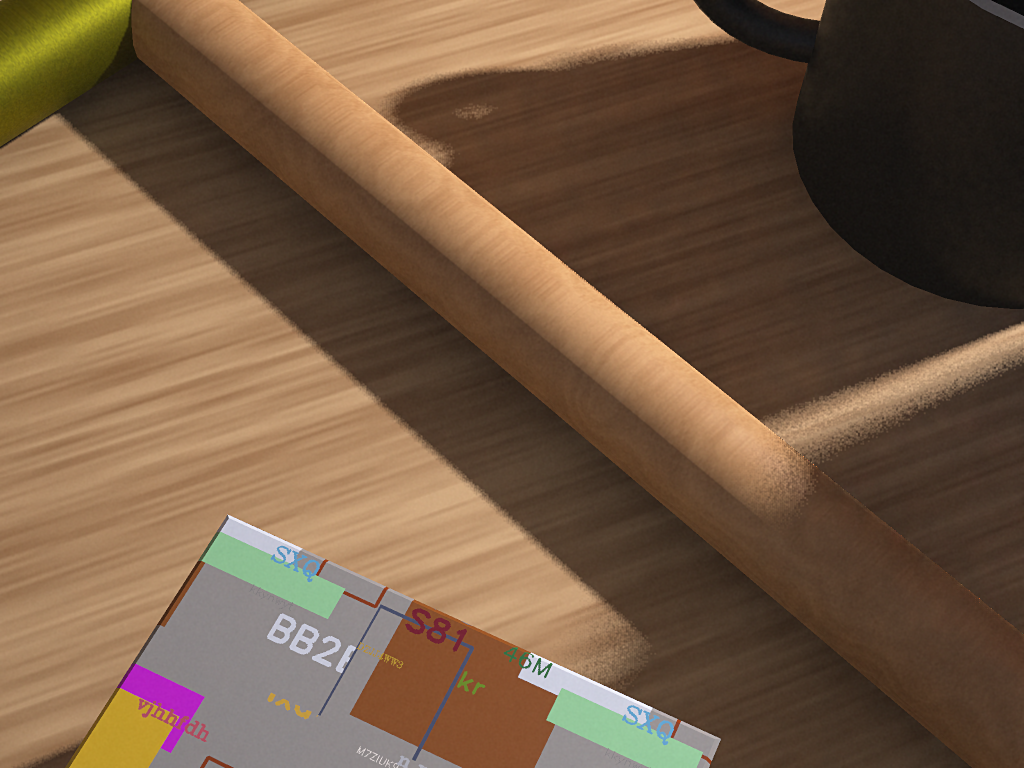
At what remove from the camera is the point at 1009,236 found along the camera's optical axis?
0.36 meters

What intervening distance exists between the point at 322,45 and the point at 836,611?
0.19 m

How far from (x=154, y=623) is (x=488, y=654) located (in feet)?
0.31

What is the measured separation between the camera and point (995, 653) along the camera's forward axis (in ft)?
1.00

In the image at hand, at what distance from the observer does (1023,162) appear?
33.9cm

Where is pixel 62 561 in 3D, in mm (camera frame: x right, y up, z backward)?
(-88, -35, -333)

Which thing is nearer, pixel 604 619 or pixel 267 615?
pixel 267 615

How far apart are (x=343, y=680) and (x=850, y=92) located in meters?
0.18

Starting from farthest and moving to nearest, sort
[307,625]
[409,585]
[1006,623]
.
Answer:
[409,585]
[1006,623]
[307,625]

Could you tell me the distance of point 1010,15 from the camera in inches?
12.36

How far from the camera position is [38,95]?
37.6 cm

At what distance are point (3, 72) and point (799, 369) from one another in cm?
18.4

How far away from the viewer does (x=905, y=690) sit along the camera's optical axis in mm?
311

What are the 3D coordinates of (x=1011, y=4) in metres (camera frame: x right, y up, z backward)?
(0.122, 0.093, -0.417)

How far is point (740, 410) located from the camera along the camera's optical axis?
1.093 ft

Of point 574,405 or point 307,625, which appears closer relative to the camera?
point 307,625

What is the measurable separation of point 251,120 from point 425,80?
0.171 ft

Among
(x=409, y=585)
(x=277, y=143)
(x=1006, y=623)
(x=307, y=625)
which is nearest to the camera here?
(x=307, y=625)

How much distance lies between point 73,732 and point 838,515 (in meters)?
0.15

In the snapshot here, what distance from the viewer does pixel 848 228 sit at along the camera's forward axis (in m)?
0.38

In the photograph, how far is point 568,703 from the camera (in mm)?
257

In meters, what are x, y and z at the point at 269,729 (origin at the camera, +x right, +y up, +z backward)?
(-0.036, -0.051, -0.252)

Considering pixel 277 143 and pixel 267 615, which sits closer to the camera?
pixel 267 615
